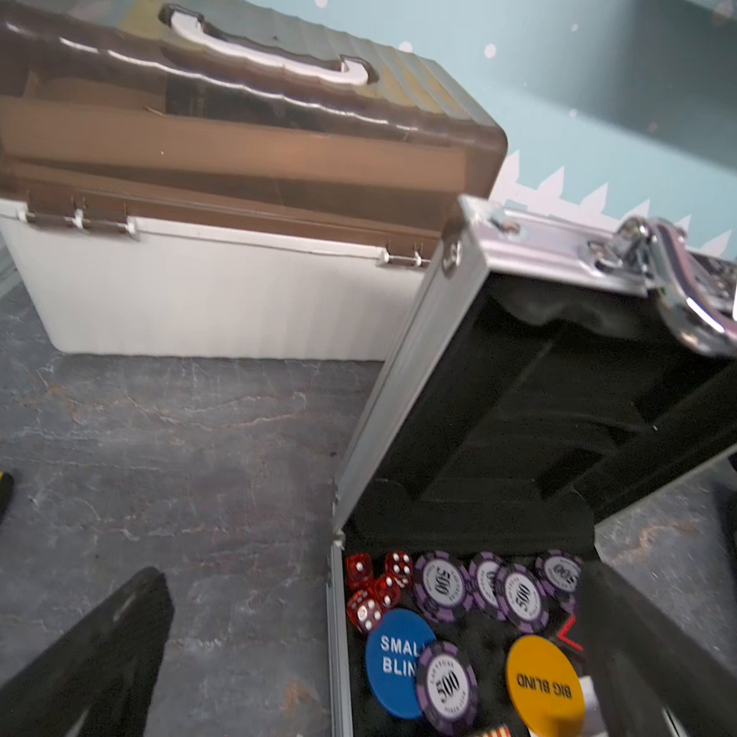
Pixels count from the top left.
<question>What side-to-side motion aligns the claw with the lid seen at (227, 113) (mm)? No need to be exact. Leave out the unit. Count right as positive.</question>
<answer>-76</answer>
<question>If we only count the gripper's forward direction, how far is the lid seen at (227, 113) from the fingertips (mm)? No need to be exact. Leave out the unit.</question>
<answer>190</answer>
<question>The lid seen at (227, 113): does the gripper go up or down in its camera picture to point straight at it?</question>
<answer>up</answer>
